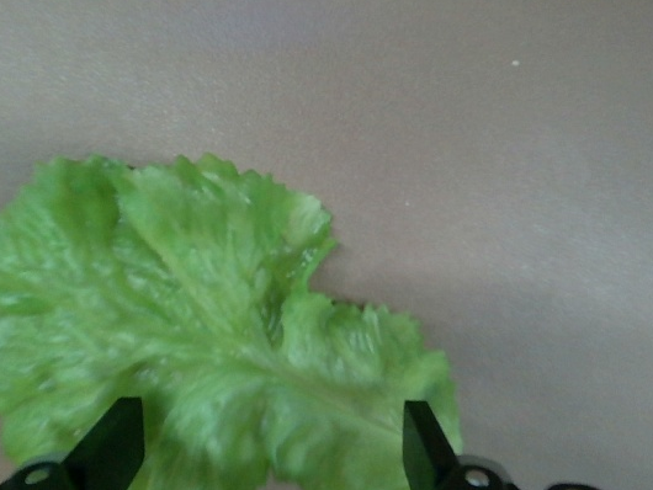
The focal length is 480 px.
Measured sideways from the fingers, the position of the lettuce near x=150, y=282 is 4 cm left.
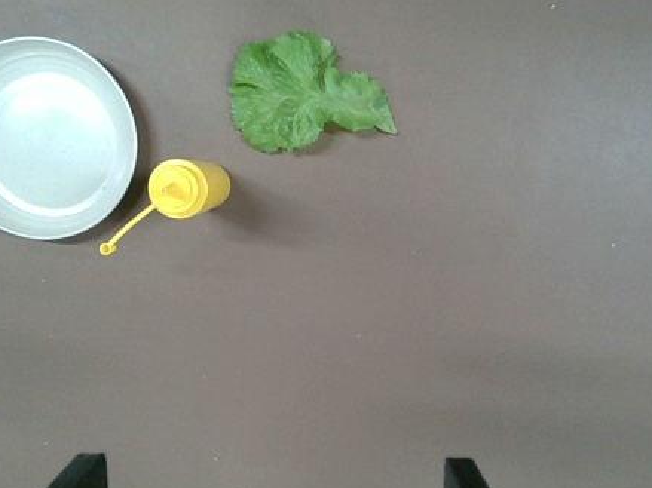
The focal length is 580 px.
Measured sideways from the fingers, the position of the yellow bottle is 9 cm left.
